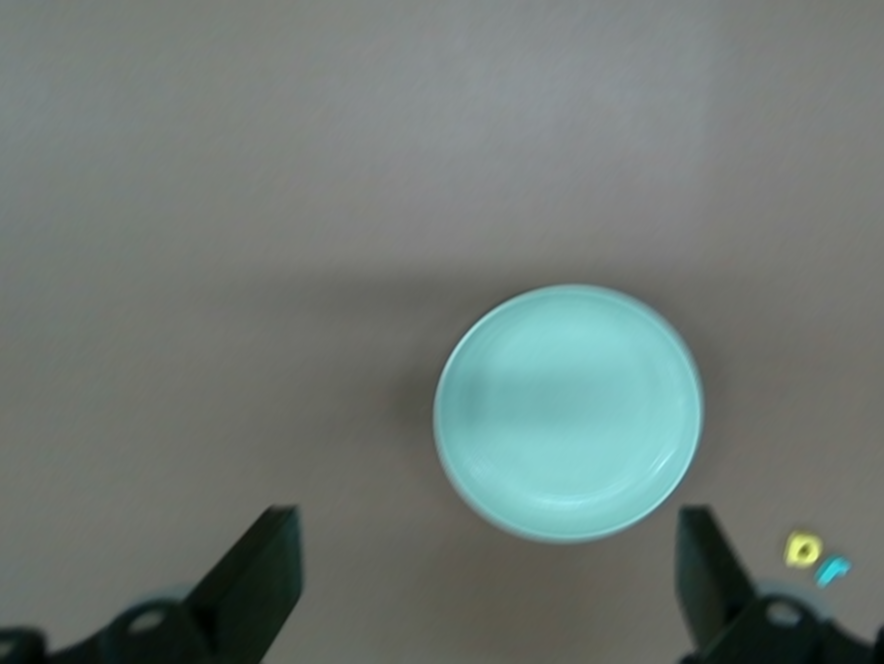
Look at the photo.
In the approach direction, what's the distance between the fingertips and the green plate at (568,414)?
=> Around 32 centimetres.
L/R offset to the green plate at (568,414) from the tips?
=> Right: 4 centimetres.
